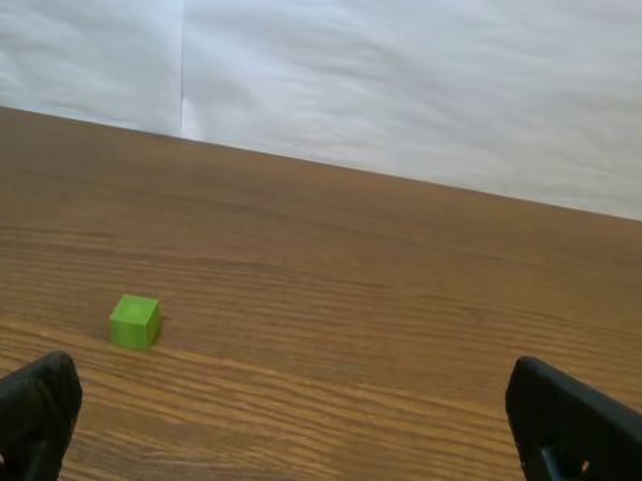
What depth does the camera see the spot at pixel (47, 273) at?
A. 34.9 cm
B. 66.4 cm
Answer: A
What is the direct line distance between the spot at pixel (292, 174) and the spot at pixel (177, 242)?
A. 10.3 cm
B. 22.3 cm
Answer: B
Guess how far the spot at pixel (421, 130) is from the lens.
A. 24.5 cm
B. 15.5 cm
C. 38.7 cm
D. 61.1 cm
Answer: D
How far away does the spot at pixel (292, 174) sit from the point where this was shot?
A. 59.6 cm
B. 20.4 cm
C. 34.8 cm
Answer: A
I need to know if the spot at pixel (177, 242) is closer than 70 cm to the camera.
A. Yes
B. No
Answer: A
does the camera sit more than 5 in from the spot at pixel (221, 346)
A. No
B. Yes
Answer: B
